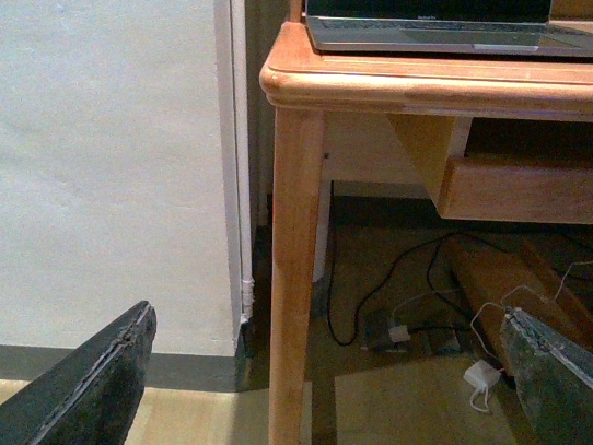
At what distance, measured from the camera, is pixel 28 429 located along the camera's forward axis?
2.41 inches

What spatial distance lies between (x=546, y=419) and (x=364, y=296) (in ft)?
3.951

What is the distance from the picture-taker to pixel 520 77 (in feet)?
1.044

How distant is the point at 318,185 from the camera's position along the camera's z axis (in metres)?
0.362

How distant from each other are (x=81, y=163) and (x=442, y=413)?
2.828ft

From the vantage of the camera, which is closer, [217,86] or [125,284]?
[217,86]

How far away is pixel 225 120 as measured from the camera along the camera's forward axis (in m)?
0.676

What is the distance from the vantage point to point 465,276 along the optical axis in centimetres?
128.3

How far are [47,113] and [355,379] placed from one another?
0.815 m

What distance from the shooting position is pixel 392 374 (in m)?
1.020

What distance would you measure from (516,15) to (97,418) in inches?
25.51

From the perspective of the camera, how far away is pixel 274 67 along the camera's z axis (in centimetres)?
31.5

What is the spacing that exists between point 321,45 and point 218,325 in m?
0.647

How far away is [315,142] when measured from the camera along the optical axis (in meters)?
0.339

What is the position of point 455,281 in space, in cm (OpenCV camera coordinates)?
(49.2, 18.3, 135.2)

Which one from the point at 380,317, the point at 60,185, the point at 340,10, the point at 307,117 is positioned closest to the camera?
the point at 307,117

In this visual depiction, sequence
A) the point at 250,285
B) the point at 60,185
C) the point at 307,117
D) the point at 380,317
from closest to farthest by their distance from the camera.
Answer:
the point at 307,117 < the point at 60,185 < the point at 250,285 < the point at 380,317

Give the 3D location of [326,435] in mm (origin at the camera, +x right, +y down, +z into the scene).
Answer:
(61, 433, 876)

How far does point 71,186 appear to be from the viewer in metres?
0.706

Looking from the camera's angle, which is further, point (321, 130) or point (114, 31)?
point (114, 31)

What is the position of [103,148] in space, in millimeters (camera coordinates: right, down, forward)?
(-300, -116, 674)

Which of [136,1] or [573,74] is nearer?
[573,74]

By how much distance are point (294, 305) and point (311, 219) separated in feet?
0.320
